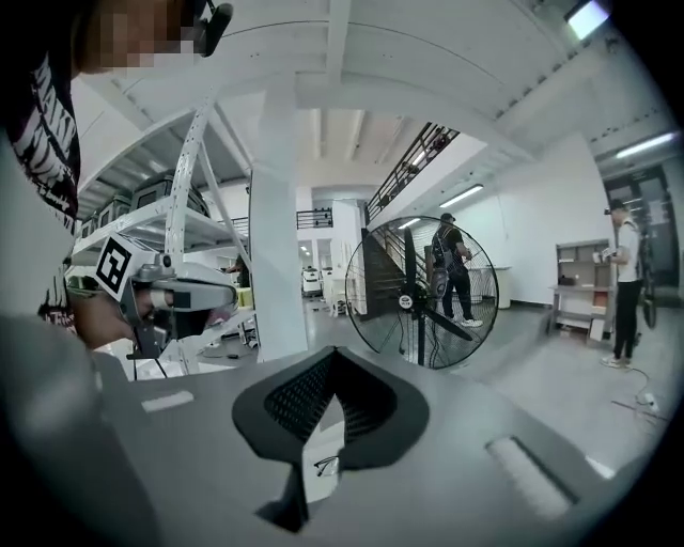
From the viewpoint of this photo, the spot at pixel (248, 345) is 1.92 metres away.
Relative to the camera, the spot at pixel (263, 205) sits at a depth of 0.78 metres.
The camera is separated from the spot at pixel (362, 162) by 6.08 metres.
